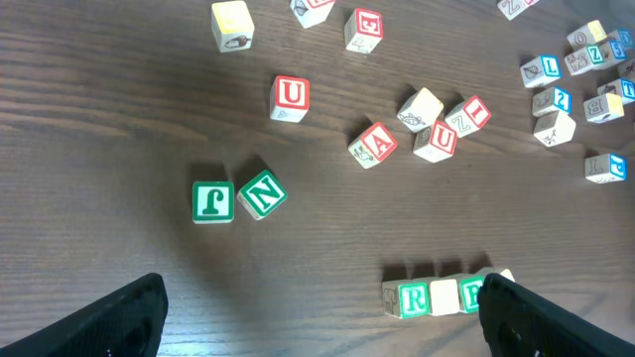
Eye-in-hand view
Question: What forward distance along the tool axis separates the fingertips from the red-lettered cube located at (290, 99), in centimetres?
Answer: 21.4 centimetres in the pointing direction.

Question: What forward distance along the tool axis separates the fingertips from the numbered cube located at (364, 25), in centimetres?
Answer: 29.1 centimetres in the pointing direction.

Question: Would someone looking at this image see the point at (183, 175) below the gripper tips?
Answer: Nope.

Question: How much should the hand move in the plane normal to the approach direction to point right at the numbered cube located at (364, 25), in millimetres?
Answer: The gripper should go 45 millimetres to the right and 69 millimetres up.

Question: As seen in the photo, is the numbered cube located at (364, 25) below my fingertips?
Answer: Nope.

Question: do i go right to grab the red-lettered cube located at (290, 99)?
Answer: nope

